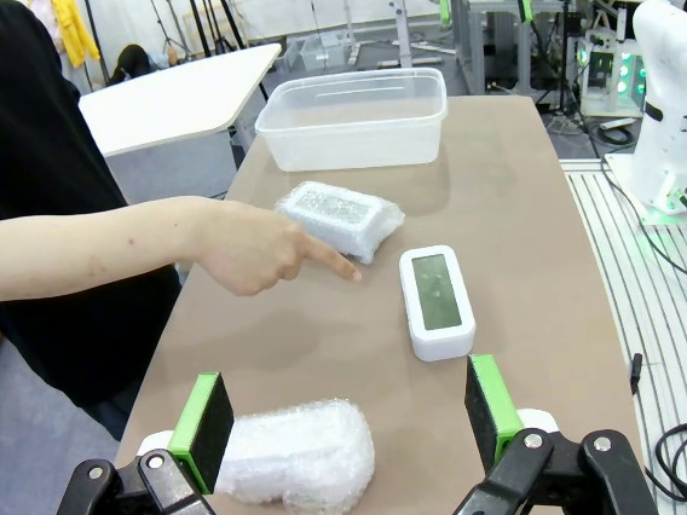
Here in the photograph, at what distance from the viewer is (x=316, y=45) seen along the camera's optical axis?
3.555 meters

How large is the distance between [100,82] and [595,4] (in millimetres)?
4544

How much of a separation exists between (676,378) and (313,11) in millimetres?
4180

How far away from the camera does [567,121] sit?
228.3cm

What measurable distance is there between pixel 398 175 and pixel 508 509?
68.3cm

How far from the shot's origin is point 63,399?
5.281ft

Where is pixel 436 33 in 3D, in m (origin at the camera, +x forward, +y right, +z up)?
(3.717, 0.876, 2.113)

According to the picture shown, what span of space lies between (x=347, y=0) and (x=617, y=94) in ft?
8.647

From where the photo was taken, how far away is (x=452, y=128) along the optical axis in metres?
0.805

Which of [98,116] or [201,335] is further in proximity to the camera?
[98,116]

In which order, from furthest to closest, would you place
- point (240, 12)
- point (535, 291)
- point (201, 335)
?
point (240, 12) > point (201, 335) > point (535, 291)

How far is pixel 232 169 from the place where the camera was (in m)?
2.597

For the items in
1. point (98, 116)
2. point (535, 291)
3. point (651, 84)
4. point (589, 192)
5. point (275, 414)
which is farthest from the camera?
point (98, 116)

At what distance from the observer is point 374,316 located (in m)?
0.541

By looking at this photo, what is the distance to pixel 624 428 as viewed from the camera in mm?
376

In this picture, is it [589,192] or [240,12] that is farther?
[240,12]

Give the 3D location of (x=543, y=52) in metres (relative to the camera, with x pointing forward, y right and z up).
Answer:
(2.347, 1.255, 1.278)

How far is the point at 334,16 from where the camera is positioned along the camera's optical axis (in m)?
3.783

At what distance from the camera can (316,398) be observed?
476 millimetres

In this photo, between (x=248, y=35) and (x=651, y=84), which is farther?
(x=248, y=35)

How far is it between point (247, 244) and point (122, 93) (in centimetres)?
135.1

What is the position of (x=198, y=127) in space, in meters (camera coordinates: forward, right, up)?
(1.012, -0.356, 0.320)

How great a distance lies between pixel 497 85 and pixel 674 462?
8.181ft
